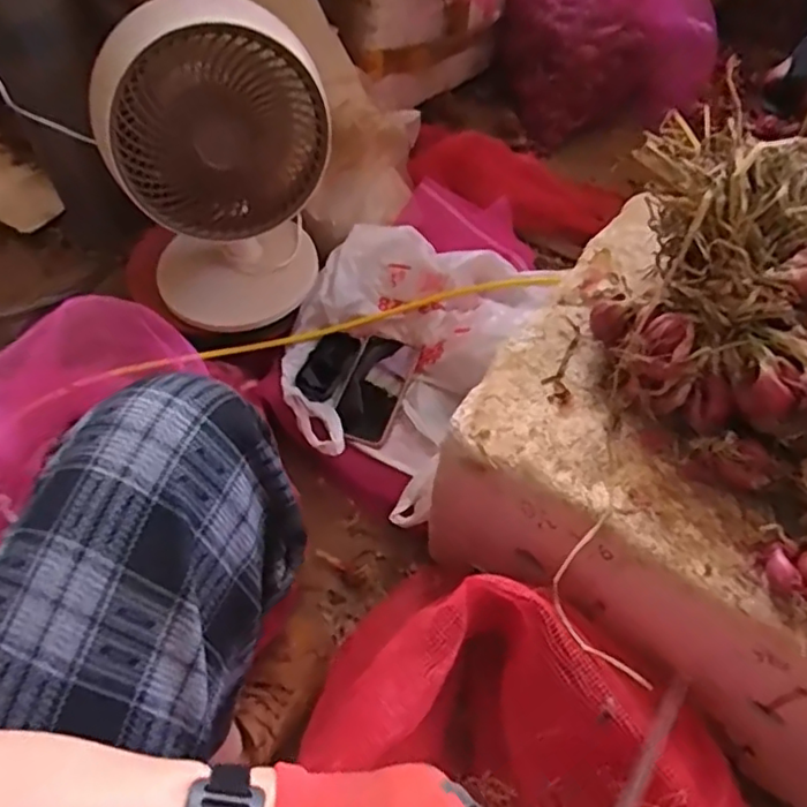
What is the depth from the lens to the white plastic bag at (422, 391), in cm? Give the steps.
Edge pixels: (543, 272), (401, 528)
Actual span parallel to the image plane ≈ 38.1 cm
Apparent span = √((543 - 401)² + (528 - 272)²) = 293 px
Focal length ≈ 690 px
Distance from the camera = focal length · actual span / apparent span = 690 · 38.1 / 293 = 89.7 cm
